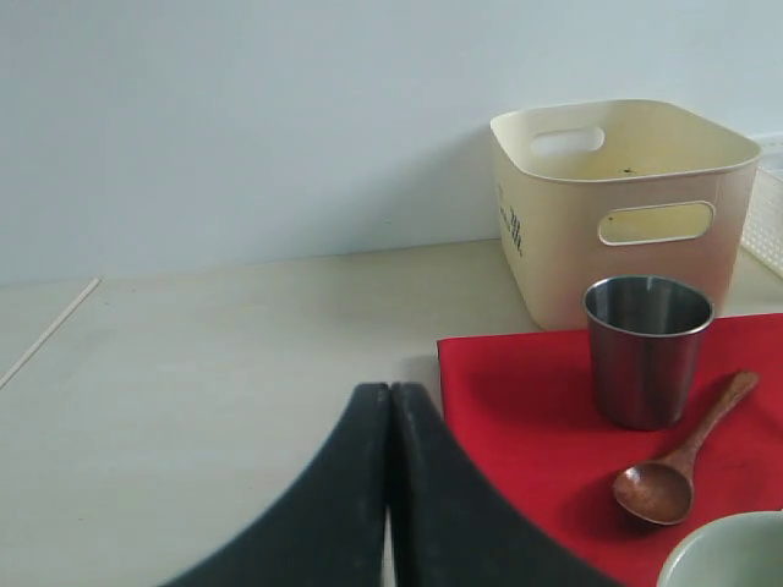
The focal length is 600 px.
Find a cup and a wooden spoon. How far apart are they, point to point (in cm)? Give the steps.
Cup: at (649, 321), depth ≈ 39.6 cm
Wooden spoon: at (653, 488), depth ≈ 32.7 cm
Offset in the image plane ≈ 8.8 cm
Depth offset = 39.6 − 32.7 = 6.9 cm
Straight-line distance = √(offset in the image plane² + depth offset²) = √(8.8² + 6.9²) = 11.2 cm
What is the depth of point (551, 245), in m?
0.46
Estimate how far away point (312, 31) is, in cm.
57.6
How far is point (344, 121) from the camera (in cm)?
61.8
